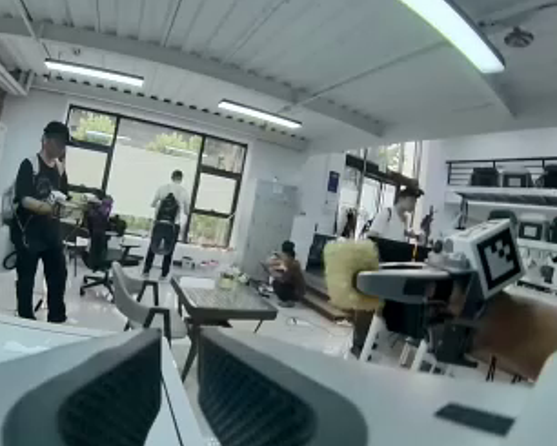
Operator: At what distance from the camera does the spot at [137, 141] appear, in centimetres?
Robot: ~392.8cm.
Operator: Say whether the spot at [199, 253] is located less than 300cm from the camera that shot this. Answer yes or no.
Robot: No.
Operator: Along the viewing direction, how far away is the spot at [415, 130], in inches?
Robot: ~157.1in.
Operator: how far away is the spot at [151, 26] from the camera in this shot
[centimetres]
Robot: ~209.8cm.
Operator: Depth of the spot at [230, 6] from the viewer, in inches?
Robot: ~74.6in.
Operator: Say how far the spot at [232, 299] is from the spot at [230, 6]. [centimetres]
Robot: ~234.4cm.
